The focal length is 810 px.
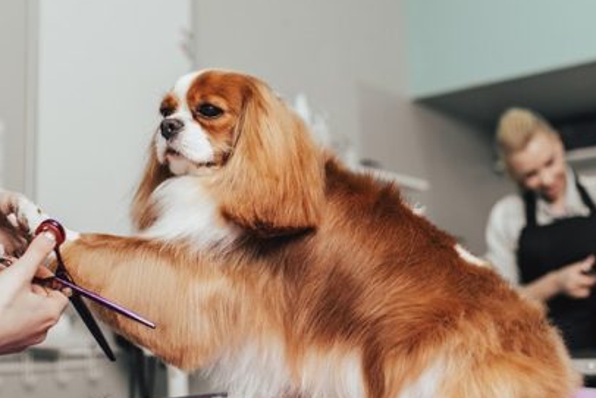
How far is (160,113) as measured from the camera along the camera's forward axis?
1393mm

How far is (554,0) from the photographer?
361 cm

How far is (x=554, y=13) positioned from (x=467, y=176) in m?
1.05

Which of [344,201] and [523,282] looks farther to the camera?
[523,282]

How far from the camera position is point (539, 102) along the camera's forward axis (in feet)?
13.4

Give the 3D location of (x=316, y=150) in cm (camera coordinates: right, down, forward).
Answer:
(3, -8, 127)

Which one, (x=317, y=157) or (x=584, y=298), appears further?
(x=584, y=298)

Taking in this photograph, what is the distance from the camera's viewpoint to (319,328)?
3.75 feet

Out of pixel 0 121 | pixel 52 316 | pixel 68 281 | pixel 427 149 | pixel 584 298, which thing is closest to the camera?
pixel 52 316

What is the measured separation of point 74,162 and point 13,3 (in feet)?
1.50

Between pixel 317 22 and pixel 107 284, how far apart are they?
2504 mm

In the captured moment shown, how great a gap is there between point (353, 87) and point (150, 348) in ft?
8.51

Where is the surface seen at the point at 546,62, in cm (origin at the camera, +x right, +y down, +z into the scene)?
(110, -61, 359)

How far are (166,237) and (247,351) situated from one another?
20cm

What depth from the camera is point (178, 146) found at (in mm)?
1261

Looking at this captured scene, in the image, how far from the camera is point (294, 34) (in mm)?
3261

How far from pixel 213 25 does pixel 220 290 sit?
1909 millimetres

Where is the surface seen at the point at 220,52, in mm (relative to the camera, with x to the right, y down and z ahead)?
(-275, -524, 2889)

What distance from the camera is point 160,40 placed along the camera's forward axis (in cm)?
263

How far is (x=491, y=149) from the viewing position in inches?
182

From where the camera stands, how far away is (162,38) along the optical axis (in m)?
2.63

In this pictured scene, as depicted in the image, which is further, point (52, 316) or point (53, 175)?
point (53, 175)

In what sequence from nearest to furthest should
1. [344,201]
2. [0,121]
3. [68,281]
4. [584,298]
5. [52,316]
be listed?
[52,316]
[68,281]
[344,201]
[0,121]
[584,298]
